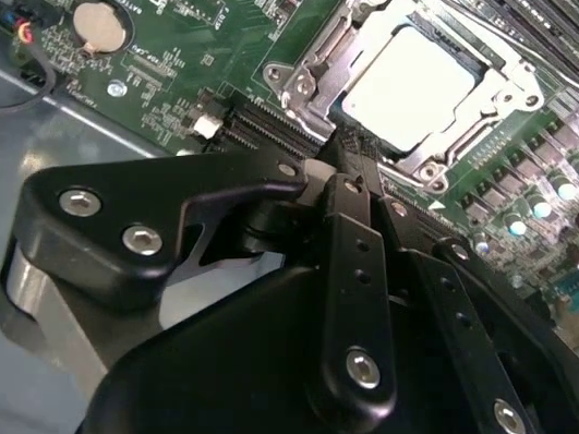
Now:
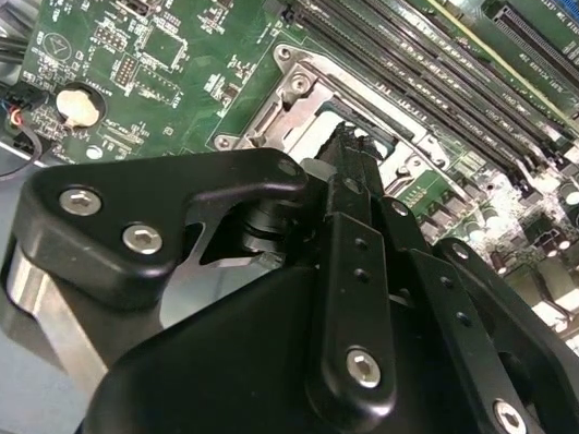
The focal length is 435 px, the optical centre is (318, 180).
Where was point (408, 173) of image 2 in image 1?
[494, 113]
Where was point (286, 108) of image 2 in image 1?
[356, 25]
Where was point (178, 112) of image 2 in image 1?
[220, 35]
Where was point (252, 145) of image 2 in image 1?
[309, 77]
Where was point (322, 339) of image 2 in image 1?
on the gripper
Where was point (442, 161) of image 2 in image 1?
[534, 98]
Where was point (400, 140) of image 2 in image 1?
[490, 68]
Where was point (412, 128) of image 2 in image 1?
[504, 54]
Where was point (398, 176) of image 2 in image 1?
[482, 116]
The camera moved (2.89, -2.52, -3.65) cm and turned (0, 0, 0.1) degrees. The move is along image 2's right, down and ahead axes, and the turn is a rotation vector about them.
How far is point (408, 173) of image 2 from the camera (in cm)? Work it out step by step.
Same point in image 1: (494, 113)
Lens distortion: small
Without the rotation = (494, 113) rotated by (0, 0, -0.1) degrees = (494, 113)
Parallax in x = 494 - 408 = 86 px
Pixels from centre = 494 - 318 = 176 px
Depth = (focal length · move right - pixels from centre · move ahead) / parallax = (435 · 2.89 - 176 · (-3.65)) / 86 = (1257.15 - (-642.4)) / 86 = 1899.55 / 86 = 22.1 cm
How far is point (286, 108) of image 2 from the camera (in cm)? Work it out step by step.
Same point in image 1: (356, 25)
Lens distortion: small
Without the rotation = (356, 25) rotated by (0, 0, -0.1) degrees = (356, 25)
Parallax in y = 25 - 108 = -83 px
Pixels from centre = 25 - 180 = -155 px
Depth = (focal length · move down - pixels from centre · move ahead) / parallax = (435 · (-2.52) - (-155) · (-3.65)) / (-83) = (-1096.2 - 565.75) / (-83) = -1661.95 / (-83) = 20.0 cm
